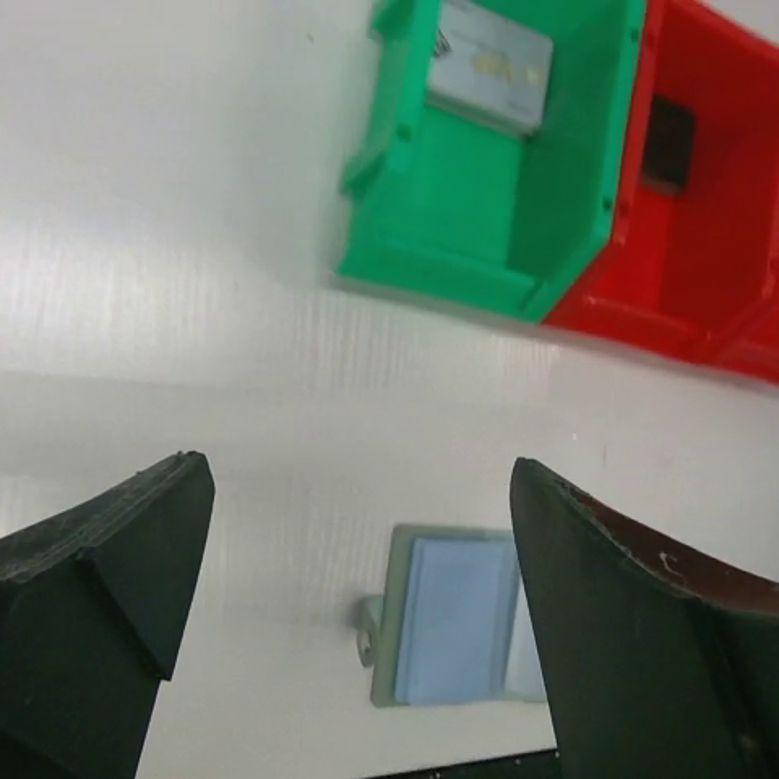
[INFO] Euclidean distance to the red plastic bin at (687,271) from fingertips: 33.7 centimetres.
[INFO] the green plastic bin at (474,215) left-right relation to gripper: Right.
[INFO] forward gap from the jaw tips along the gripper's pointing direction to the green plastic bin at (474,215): 23.1 centimetres.
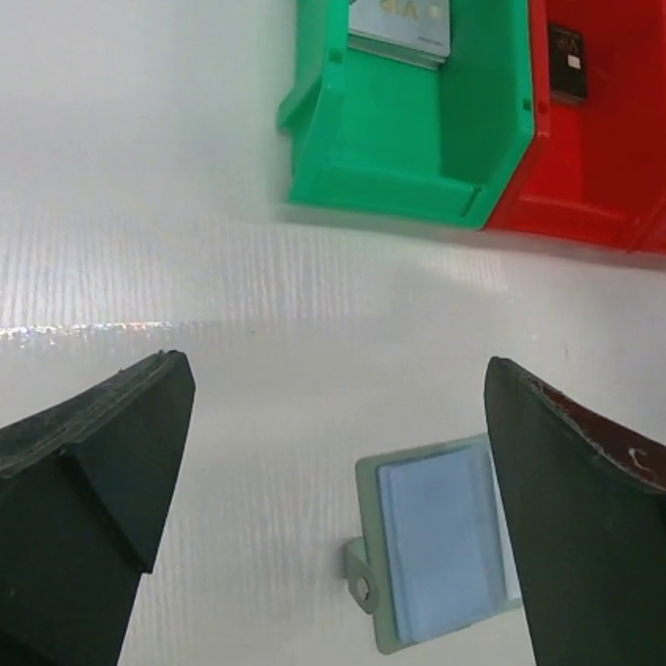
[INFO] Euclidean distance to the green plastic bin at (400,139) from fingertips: 25.8 centimetres.
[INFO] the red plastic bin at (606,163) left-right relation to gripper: Right.
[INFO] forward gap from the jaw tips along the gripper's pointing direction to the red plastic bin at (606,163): 25.9 centimetres.
